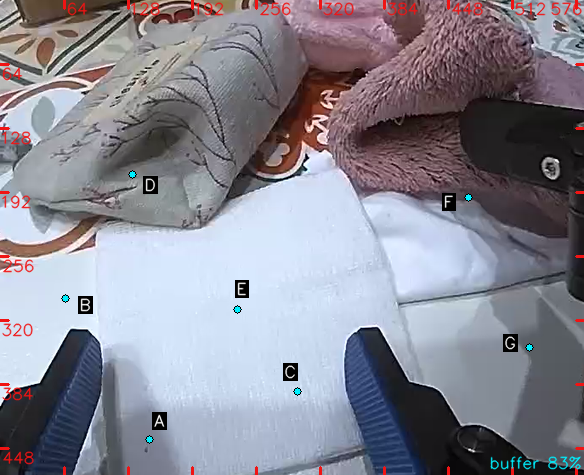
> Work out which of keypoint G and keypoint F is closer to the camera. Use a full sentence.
Between keypoint F and keypoint G, the nearer to the camera turns out to be keypoint G.
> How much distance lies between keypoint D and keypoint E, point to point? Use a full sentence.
Going straight from keypoint D to keypoint E covers 4.9 cm.
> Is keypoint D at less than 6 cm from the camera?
No.
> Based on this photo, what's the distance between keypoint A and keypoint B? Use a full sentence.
The 3D distance between keypoint A and keypoint B comes to 4.9 cm.
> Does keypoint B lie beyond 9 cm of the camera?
Yes.
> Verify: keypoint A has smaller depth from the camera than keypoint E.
Yes.
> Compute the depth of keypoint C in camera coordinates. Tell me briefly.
The camera is separated from keypoint C by 12.5 cm.
